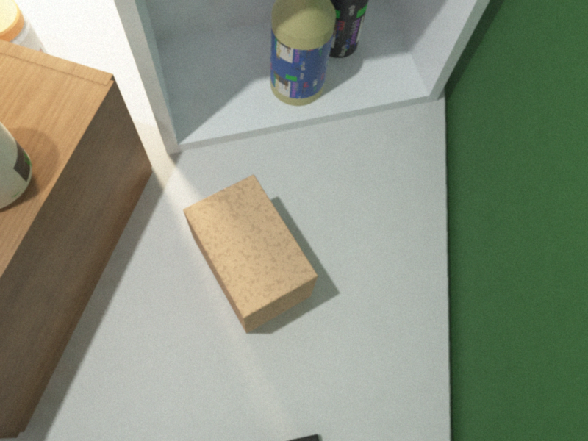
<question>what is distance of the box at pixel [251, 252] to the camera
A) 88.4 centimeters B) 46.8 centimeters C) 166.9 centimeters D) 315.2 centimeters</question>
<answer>B</answer>
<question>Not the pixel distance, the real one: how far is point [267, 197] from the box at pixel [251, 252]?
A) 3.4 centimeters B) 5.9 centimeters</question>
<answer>B</answer>
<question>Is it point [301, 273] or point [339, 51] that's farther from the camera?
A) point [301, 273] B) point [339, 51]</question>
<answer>B</answer>
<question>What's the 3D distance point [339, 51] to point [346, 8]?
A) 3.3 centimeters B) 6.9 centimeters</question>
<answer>B</answer>
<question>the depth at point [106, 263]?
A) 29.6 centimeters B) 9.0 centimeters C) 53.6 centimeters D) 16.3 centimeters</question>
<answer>C</answer>
